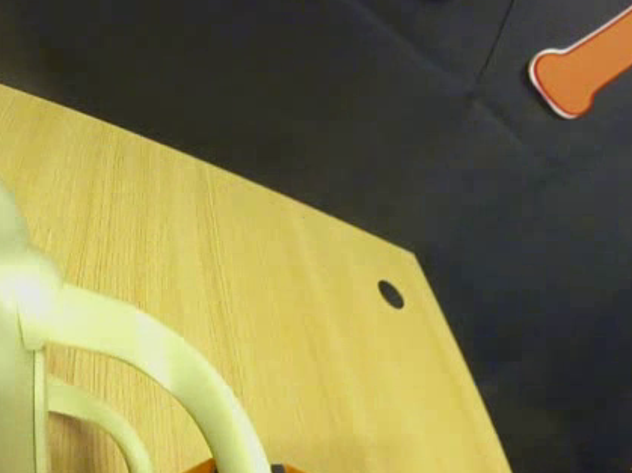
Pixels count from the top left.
### The spot at pixel (139,324) is how far from the camera? (in mm) Number only.
122

### The spot at pixel (187,131) closer than 780 millimeters to the lens? Answer yes or no.
Yes

### What distance is there between the spot at pixel (116,311) and the spot at pixel (456,336)? (in mm) Number only.
823

### Ranking the spot at pixel (116,311) and the spot at pixel (456,336) by distance from the camera, which comes out farther?
spot at pixel (456,336)

### Is the camera more than 200 millimeters away from the spot at pixel (217,443)? Answer yes or no.
No

### Estimate depth: the spot at pixel (80,184). (in mm) Number only.
502

